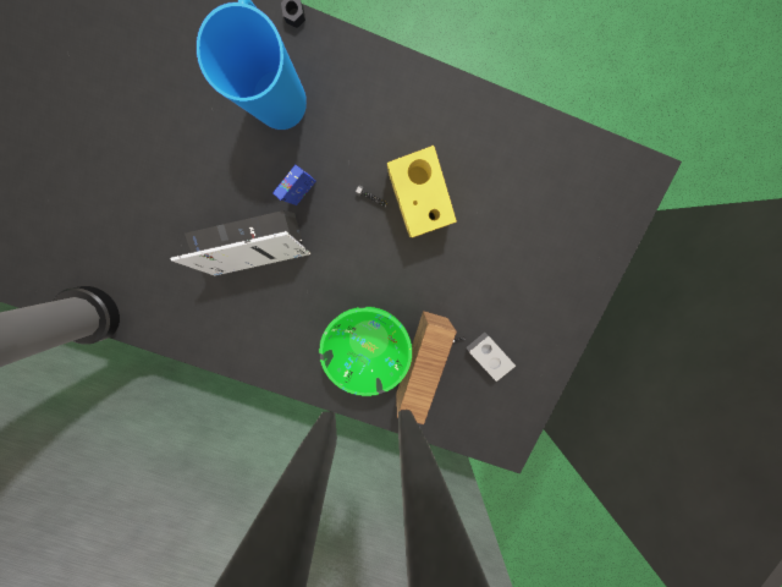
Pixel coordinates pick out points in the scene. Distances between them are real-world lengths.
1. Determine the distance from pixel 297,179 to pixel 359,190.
89mm
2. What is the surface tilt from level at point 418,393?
0°
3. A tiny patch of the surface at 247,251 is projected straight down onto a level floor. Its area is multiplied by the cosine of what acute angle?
69°
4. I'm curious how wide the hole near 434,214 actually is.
16mm
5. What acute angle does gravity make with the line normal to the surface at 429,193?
0°
